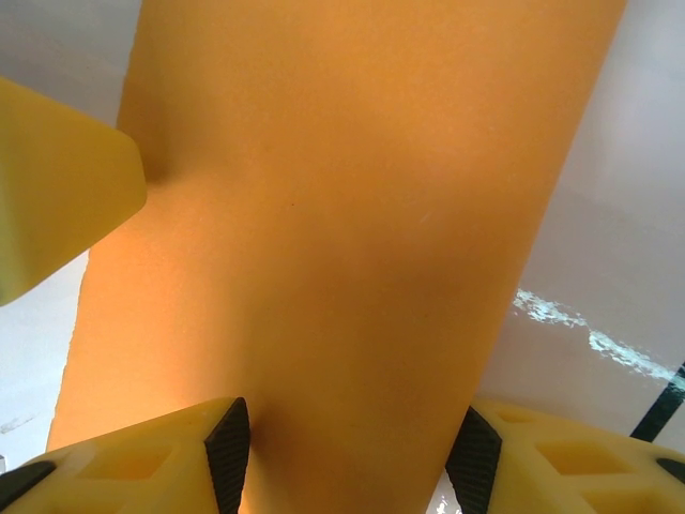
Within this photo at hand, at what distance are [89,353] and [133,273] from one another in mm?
27

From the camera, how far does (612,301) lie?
0.266 feet

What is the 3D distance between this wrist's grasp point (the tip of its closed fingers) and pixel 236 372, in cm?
2.9

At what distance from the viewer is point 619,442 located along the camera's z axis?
6.7 centimetres

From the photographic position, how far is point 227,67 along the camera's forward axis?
91 mm

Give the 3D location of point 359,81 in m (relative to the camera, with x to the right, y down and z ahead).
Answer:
(0.003, -0.036, 0.084)

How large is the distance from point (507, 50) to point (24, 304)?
13.4cm

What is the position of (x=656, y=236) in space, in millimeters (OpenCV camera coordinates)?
(59, -5, 78)

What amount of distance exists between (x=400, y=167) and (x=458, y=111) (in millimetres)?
15

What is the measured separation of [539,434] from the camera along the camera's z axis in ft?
0.232

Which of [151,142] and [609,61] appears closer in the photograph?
[609,61]

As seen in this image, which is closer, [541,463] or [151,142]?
[541,463]

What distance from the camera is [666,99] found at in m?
0.076

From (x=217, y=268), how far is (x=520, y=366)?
0.227 ft

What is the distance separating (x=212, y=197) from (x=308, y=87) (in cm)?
3.2

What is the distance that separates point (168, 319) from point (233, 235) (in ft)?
0.090

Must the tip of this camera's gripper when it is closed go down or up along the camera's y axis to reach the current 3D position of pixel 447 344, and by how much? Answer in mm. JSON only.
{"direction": "up", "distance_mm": 18}

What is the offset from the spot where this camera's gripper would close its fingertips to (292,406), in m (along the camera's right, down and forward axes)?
(-0.013, -0.002, 0.002)

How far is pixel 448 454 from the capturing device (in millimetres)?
94

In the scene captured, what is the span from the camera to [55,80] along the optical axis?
0.105 m

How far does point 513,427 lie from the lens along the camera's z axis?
7.3cm

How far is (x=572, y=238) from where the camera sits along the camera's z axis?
3.21 inches

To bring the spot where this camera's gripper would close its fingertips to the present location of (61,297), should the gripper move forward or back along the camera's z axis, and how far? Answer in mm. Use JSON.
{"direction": "forward", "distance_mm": 19}

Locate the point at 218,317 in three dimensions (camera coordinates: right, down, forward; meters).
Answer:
(-0.029, 0.013, 0.098)

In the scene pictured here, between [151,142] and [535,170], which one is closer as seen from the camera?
[535,170]
